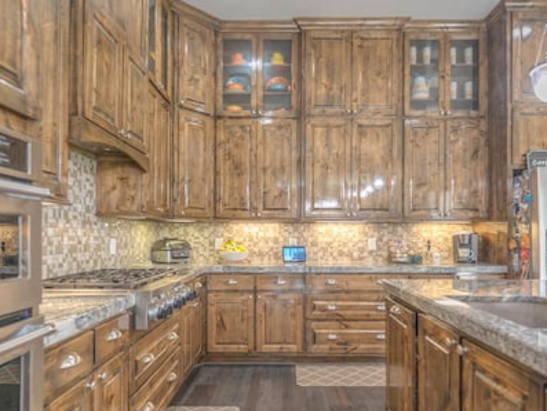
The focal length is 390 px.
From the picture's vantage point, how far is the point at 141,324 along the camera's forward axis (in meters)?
1.90

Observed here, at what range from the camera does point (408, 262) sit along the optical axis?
408 centimetres

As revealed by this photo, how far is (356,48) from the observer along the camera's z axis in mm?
4066

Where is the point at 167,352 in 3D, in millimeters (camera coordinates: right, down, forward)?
(-680, 948, 2484)

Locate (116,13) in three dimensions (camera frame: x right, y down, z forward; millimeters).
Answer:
(-910, -1111, 2367)

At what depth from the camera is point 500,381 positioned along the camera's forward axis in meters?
1.10

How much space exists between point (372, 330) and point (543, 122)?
252 centimetres

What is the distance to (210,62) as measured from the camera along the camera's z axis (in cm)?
408

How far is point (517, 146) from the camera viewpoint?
365 cm

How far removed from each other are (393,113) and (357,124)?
381 millimetres

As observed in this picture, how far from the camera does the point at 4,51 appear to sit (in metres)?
1.02

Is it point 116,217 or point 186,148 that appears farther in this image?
point 186,148

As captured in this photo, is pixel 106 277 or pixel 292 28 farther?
pixel 292 28

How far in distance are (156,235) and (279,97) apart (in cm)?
193

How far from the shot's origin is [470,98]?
4.11 m

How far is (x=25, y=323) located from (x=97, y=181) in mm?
1956

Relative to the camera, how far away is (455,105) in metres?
4.10

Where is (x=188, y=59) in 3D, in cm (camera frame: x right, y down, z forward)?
(-82, -140, 390)

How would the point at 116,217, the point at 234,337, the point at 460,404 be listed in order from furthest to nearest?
the point at 234,337
the point at 116,217
the point at 460,404

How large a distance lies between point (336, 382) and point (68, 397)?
2361mm

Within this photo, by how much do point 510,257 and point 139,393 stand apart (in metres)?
3.29

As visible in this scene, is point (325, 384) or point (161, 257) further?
point (161, 257)

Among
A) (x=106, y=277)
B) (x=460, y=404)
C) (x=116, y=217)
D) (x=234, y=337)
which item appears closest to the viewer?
(x=460, y=404)
